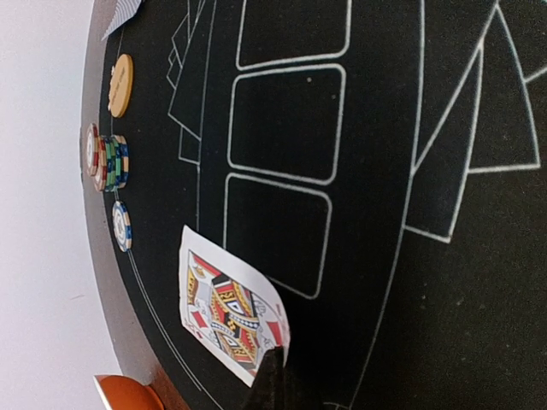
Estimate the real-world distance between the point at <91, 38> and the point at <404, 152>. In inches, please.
18
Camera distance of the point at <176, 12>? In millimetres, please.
121
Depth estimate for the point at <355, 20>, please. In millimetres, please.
63
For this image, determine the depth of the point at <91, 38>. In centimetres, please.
30
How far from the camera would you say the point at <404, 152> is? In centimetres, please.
6
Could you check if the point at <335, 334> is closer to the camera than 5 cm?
No
